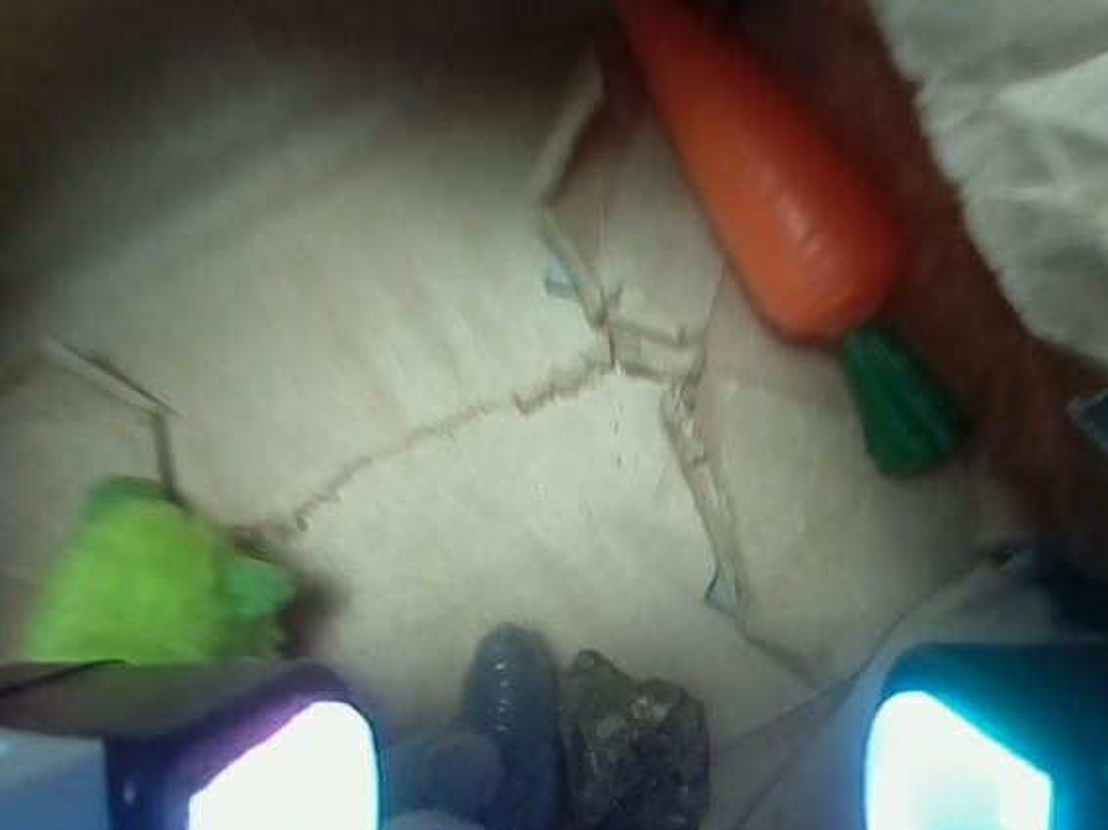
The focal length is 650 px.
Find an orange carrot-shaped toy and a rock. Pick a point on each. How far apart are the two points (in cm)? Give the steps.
Orange carrot-shaped toy: pixel (806, 235), depth ≈ 12.2 cm
Rock: pixel (632, 737), depth ≈ 11.5 cm
Offset across the image ≈ 9.9 cm
Depth offset = 12.2 − 11.5 = 0.7 cm
Distance = √(offset across the image² + depth offset²) = √(9.9² + 0.7²) = 9.9 cm
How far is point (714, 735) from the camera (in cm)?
13.5
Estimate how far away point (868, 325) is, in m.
0.128
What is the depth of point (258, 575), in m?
0.120
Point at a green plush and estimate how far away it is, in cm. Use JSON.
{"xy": [149, 586], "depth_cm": 10.4}
